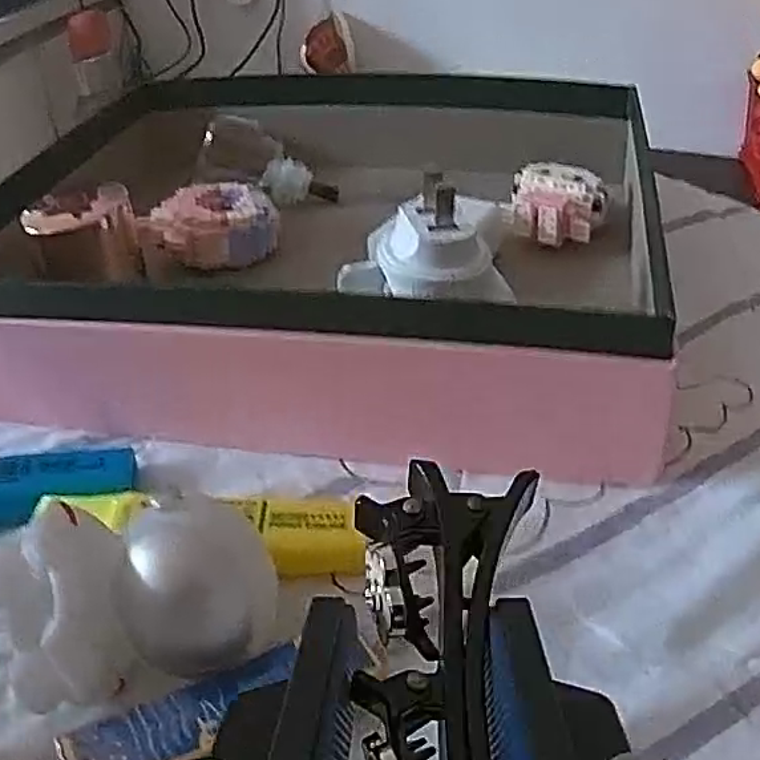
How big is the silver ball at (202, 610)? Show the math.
Physical size ≈ 4.0 cm
Edge pixels: (170, 504), (221, 669)
Size in the image = sqrt((221 - 170)^2 + (669 - 504)^2) = 173 px
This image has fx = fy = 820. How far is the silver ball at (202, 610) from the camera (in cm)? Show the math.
Distance from the camera = focal length * physical size / size in the image = 820 * 4.0 / 173 = 19.0 cm
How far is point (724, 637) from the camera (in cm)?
19.3
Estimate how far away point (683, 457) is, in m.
0.247
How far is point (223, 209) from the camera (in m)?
0.344
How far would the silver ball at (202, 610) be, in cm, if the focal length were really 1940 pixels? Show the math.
Distance from the camera = focal length * physical size / size in the image = 1940 * 4.0 / 173 = 44.9 cm
